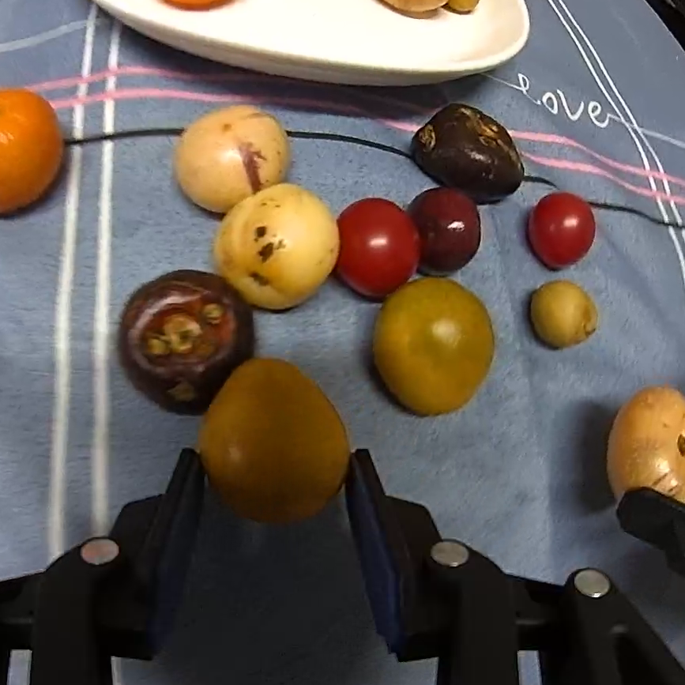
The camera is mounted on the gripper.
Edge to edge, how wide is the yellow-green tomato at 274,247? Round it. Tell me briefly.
It's about 4 centimeters across.

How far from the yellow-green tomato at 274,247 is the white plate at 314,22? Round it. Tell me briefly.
Just about 15 centimeters.

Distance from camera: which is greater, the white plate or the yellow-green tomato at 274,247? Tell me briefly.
The white plate.

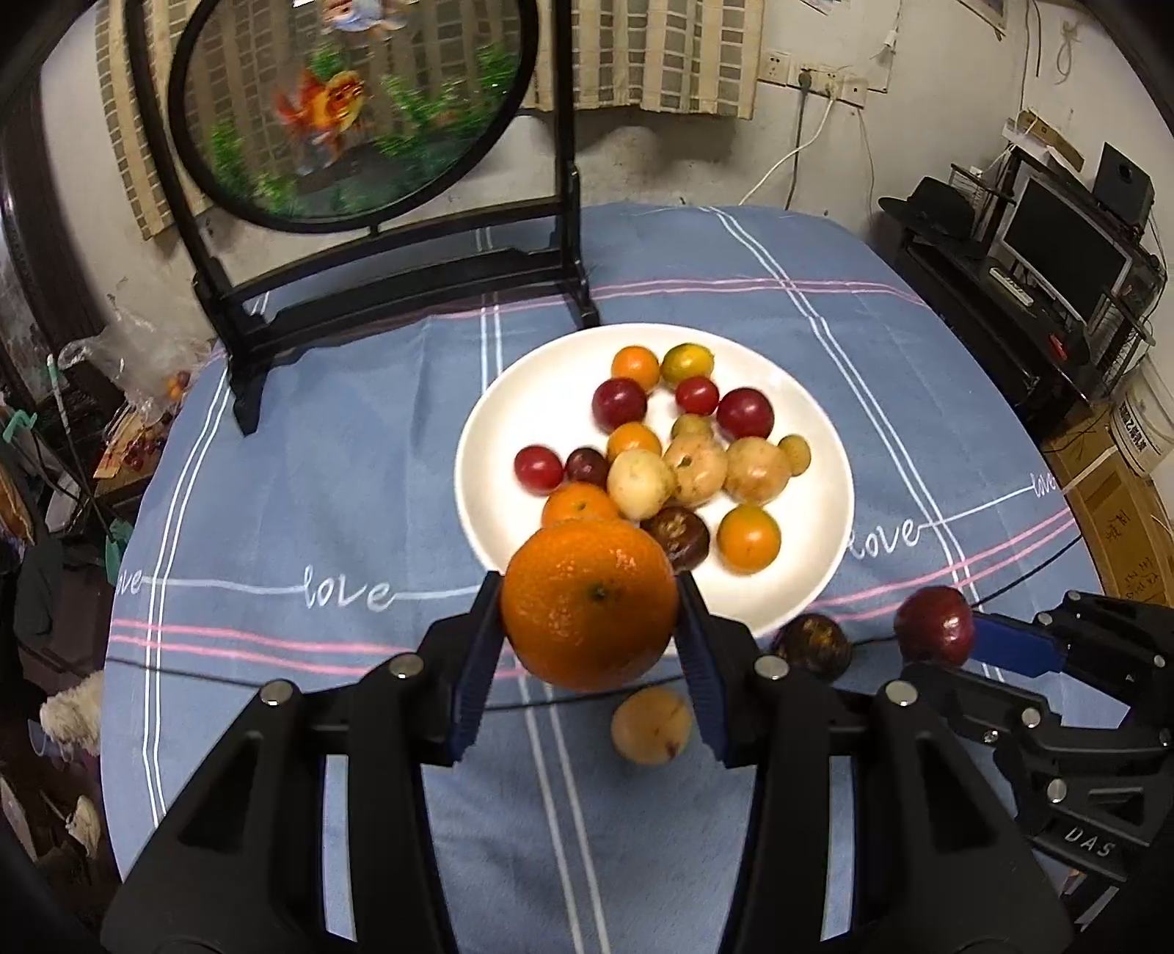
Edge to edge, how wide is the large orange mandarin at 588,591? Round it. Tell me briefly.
It's about 4 centimeters across.

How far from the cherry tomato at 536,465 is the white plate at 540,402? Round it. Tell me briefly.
Just about 7 centimeters.

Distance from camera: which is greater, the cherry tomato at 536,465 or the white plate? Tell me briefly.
The white plate.

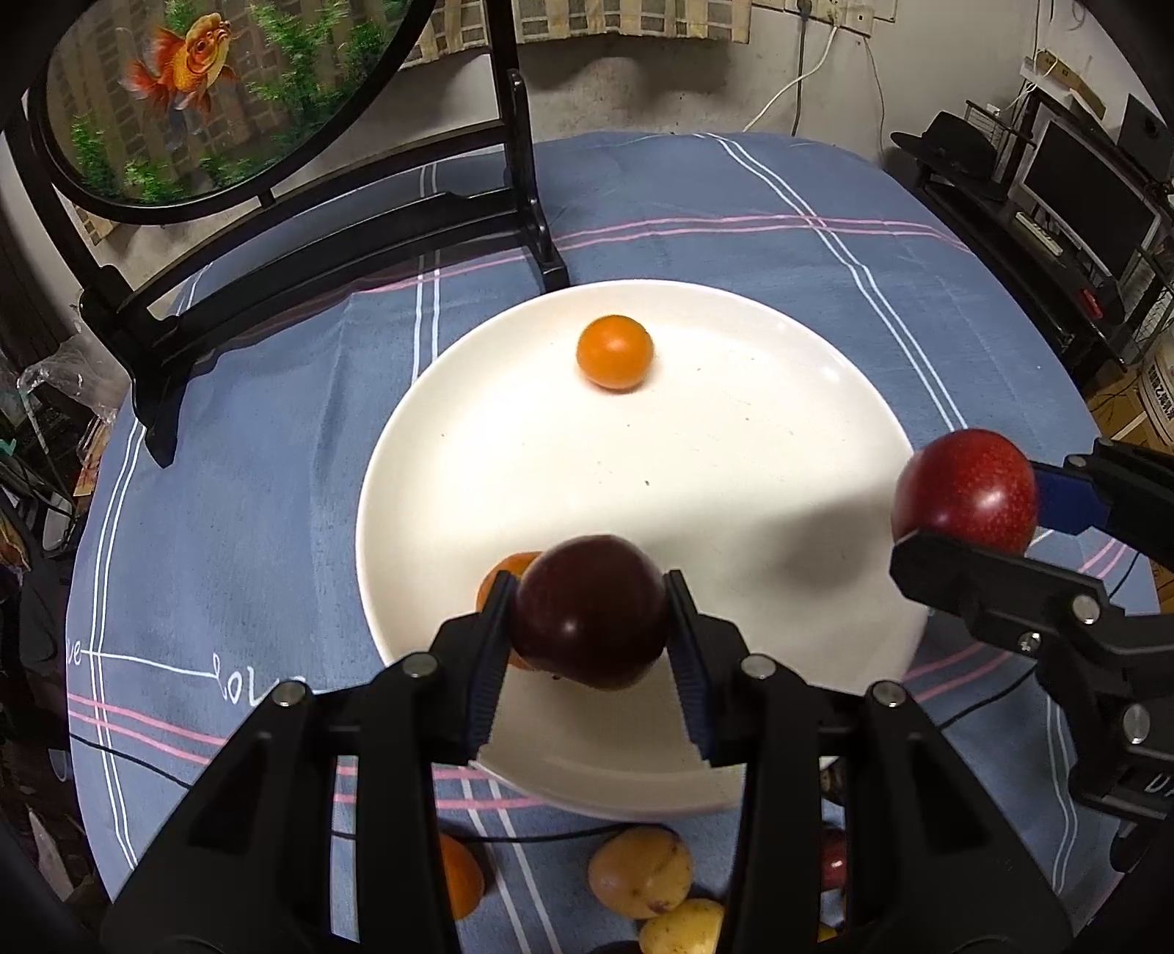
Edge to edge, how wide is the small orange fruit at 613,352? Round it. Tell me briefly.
It's about 4 centimeters across.

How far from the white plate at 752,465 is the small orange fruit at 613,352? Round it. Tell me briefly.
Just about 9 centimeters.

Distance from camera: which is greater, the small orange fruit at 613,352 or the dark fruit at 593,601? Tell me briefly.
The small orange fruit.

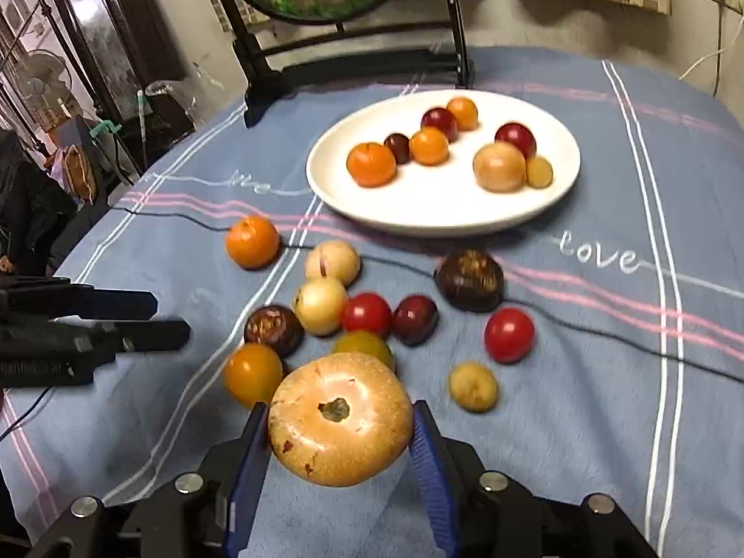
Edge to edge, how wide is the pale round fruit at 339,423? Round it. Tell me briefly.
It's about 4 centimeters across.

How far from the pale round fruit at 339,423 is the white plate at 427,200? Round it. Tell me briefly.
Just about 25 centimeters.

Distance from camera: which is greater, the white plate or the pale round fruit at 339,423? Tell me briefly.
The white plate.

